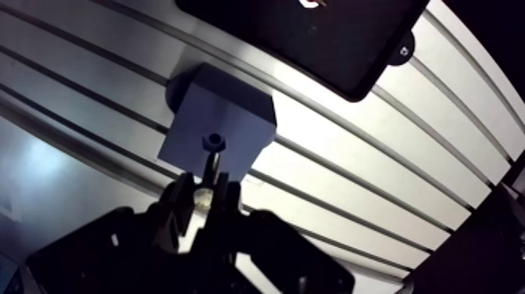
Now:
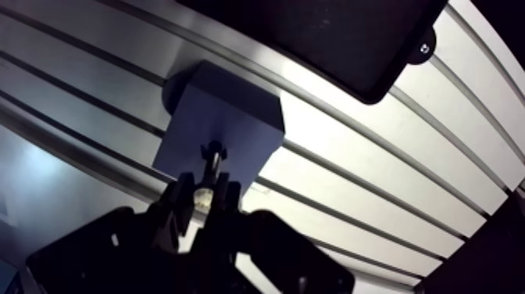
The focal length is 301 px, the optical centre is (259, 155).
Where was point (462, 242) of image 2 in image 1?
[448, 235]
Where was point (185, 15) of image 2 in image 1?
[188, 21]
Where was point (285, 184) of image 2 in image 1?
[277, 177]
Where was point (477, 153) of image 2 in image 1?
[458, 148]
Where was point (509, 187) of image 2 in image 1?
[492, 181]
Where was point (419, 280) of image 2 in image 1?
[408, 272]
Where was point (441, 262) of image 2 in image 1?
[428, 254]
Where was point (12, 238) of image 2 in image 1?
[14, 233]
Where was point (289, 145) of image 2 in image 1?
[281, 140]
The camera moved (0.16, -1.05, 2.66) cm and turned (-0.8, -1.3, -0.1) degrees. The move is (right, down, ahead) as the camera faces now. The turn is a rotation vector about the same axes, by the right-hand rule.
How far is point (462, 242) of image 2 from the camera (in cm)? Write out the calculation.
Match in image 1: (448, 235)
Lens distortion: too large to triangulate
Estimated depth ≈ 37.0 cm
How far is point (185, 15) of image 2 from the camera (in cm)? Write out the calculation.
Match in image 1: (188, 21)
Lens distortion: too large to triangulate
Estimated depth ≈ 22.3 cm
